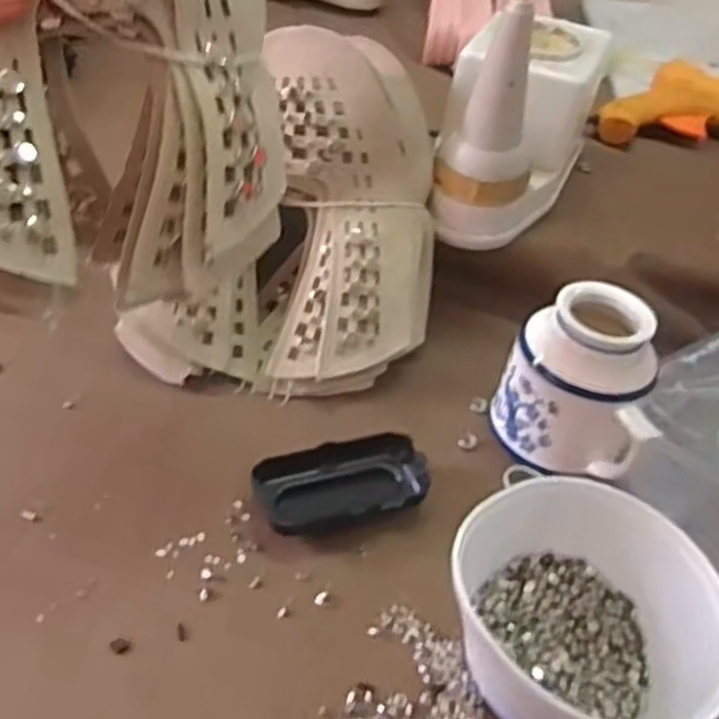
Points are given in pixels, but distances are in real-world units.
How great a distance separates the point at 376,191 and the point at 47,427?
29.4 centimetres

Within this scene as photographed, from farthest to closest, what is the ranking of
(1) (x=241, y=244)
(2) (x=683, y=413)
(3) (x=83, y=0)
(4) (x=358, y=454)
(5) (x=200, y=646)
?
(2) (x=683, y=413), (4) (x=358, y=454), (5) (x=200, y=646), (1) (x=241, y=244), (3) (x=83, y=0)

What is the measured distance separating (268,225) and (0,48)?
159mm

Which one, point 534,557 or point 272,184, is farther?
point 534,557

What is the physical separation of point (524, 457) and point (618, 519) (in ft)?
0.334

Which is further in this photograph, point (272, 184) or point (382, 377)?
point (382, 377)

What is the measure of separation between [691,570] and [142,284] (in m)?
0.311

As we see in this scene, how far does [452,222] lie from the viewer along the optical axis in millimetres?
576

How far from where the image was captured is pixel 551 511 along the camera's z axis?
45.5cm

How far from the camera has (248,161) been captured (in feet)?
1.232

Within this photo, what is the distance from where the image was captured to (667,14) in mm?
881

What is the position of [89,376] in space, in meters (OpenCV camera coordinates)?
(-0.205, 0.012, 0.552)

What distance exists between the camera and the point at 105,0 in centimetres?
33.5

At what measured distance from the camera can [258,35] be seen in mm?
380

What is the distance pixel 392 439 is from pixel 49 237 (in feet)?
0.896

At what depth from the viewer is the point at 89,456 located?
1.644 ft

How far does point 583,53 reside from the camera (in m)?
0.604

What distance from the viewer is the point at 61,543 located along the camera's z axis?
455 mm

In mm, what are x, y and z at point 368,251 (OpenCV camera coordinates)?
(4, -81, 558)

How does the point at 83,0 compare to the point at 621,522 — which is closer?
the point at 83,0

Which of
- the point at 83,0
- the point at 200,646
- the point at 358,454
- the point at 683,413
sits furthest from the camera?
the point at 683,413

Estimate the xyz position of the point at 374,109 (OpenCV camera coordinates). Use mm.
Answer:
(9, -181, 537)

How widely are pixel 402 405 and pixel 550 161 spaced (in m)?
0.217
